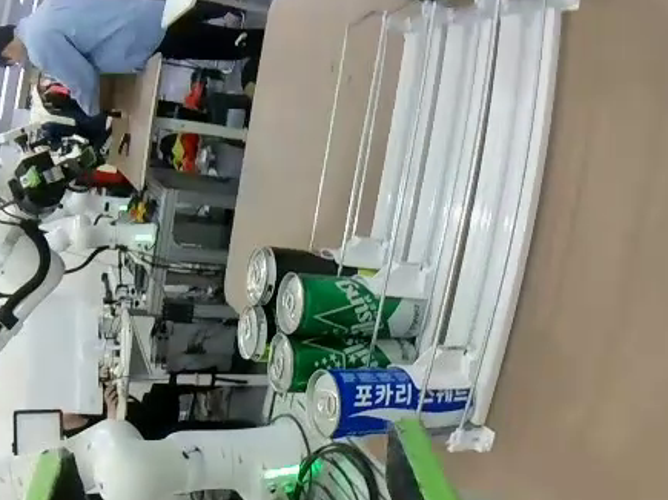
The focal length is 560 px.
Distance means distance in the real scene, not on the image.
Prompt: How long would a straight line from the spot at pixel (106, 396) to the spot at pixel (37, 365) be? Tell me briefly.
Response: Approximately 0.75m.

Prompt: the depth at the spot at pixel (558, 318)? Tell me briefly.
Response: Approximately 0.40m.

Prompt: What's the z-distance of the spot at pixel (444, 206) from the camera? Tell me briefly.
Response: Roughly 0.51m.

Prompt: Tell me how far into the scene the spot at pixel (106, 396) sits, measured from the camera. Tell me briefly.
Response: Roughly 2.73m.

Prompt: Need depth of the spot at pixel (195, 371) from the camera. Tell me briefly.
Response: Close to 3.32m.

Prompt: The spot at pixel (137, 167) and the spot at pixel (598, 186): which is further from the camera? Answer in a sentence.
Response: My answer is the spot at pixel (137, 167).

